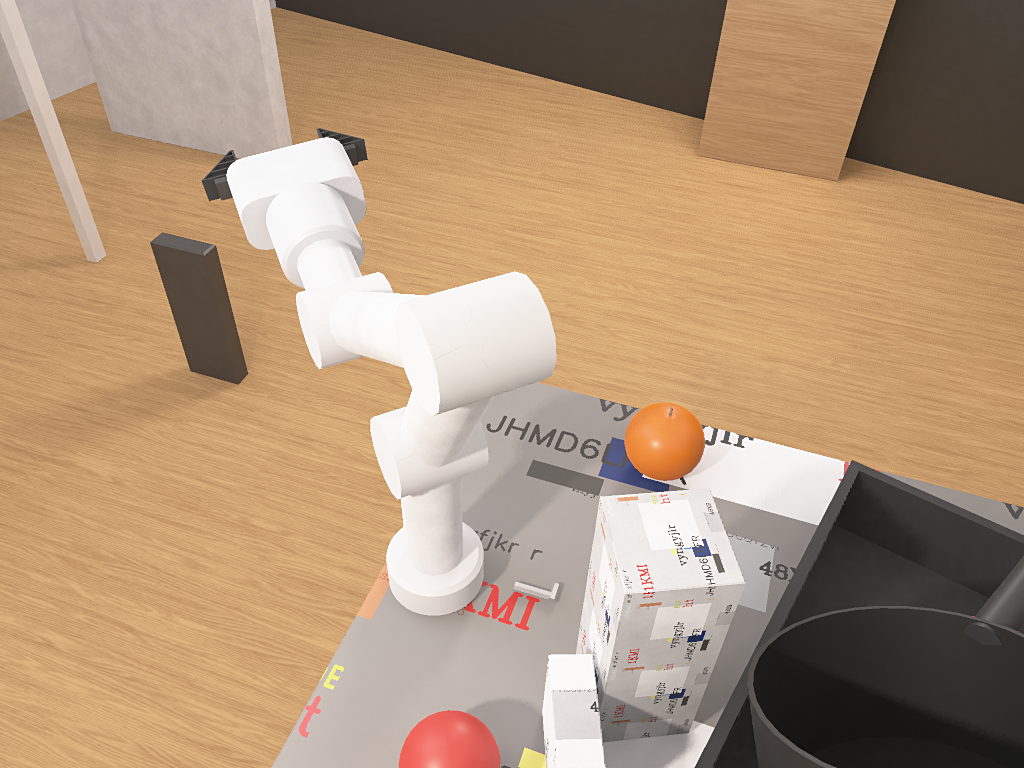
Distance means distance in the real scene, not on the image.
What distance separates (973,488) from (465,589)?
4.886ft

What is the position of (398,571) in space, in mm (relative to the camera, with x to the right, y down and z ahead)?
(-89, 147, 655)

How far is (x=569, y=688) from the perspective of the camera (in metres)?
0.537

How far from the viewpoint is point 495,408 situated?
841 millimetres

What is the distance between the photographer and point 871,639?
530 mm

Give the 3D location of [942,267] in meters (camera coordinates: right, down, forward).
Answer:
(1.215, -0.329, 2.354)

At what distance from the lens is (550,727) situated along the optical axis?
54.5 cm

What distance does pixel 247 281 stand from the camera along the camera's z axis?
2214 millimetres

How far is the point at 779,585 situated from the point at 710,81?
2575 mm

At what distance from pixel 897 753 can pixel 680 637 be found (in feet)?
0.537

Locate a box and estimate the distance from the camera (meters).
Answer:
(656,609), 0.480 meters

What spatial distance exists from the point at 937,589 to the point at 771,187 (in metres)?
2.174

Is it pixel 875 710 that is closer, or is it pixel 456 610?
pixel 875 710

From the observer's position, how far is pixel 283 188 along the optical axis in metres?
0.691

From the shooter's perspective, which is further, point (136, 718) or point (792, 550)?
point (136, 718)

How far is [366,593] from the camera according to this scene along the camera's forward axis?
152.4 cm

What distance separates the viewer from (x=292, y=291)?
7.176ft

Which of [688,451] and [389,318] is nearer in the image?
[389,318]
